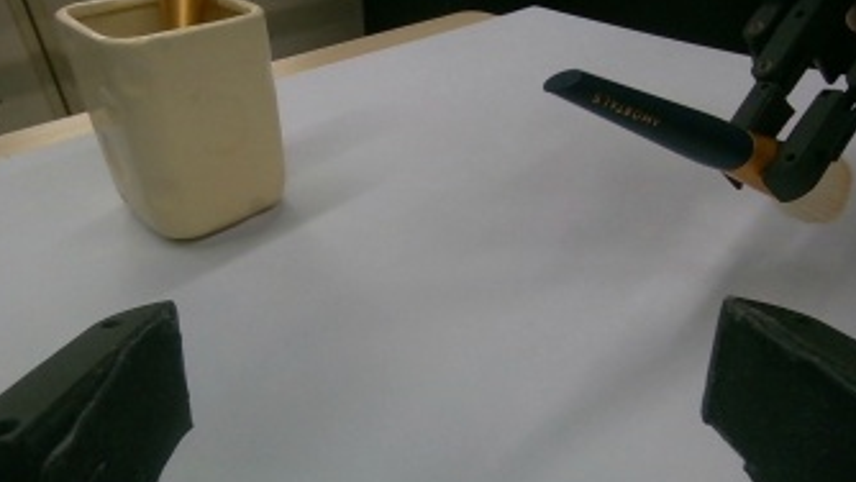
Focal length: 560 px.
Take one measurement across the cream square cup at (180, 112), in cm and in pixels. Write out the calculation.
Physical span ≈ 9.5 cm
Edges: (93, 127), (275, 97)
Apparent span = sqrt((275 - 93)^2 + (127 - 97)^2) = 184 px
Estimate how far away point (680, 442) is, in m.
0.209
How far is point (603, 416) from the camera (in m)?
0.219
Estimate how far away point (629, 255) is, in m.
0.300
